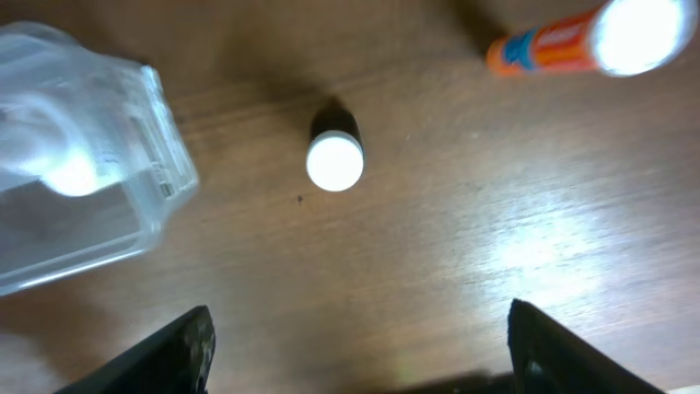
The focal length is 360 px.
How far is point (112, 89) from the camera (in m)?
0.214
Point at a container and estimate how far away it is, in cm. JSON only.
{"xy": [98, 174], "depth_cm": 20.8}
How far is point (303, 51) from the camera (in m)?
0.273
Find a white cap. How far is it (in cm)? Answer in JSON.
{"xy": [336, 157], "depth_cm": 18.4}
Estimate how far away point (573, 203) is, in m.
0.308
